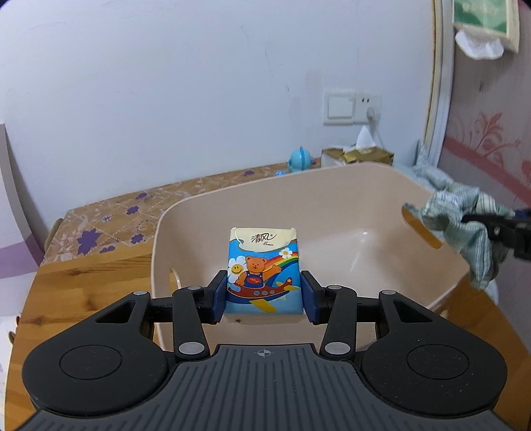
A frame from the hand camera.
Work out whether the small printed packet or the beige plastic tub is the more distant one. The beige plastic tub is farther.
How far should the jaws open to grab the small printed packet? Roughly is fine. Around 41 millimeters, I'd say.
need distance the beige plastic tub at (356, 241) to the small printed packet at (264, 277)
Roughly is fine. approx 256 millimeters
